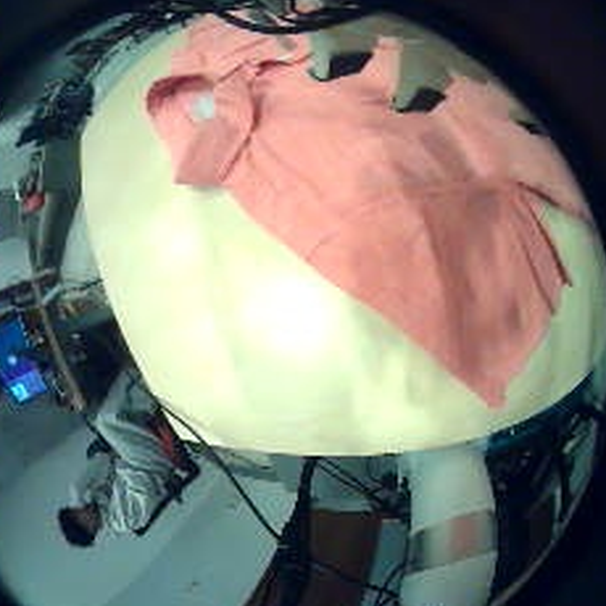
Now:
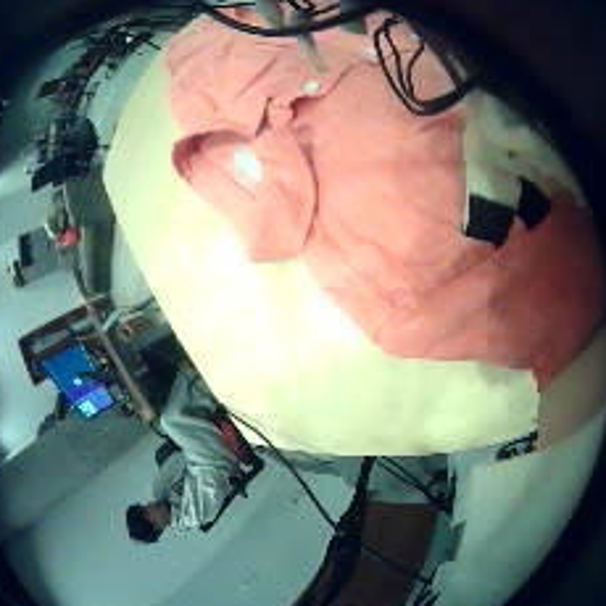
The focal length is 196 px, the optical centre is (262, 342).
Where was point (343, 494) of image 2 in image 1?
[284, 501]
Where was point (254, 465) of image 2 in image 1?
[190, 470]
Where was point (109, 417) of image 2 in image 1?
[41, 405]
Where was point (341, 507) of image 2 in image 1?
[282, 515]
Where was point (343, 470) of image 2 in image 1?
[283, 474]
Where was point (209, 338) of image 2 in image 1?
[142, 307]
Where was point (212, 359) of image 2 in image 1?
[147, 338]
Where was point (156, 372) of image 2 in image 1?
[94, 362]
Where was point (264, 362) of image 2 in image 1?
[199, 336]
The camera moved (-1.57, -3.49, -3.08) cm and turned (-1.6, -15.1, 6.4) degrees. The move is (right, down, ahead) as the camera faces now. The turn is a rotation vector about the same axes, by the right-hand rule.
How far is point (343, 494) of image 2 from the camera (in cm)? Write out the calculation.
Same point in image 1: (284, 501)
Lens distortion: too large to triangulate
Estimated depth ≈ 120.9 cm
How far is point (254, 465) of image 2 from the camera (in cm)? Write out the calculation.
Same point in image 1: (190, 470)
Lens distortion: too large to triangulate
Estimated depth ≈ 122.4 cm
